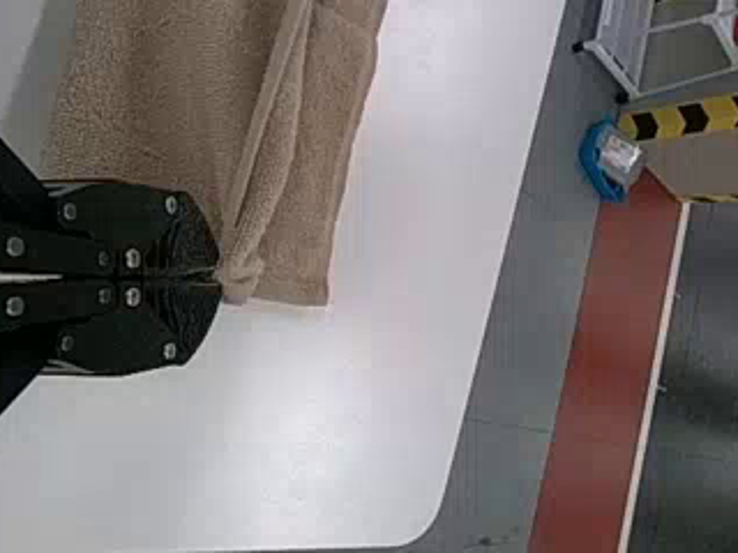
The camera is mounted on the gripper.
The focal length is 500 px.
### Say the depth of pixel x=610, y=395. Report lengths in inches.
90.1

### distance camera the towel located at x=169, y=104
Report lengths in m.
0.258

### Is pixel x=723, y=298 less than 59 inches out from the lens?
No

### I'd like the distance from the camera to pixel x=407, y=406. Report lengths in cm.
39.1

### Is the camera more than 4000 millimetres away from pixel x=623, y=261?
No

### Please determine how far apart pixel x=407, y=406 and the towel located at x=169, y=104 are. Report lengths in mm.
266

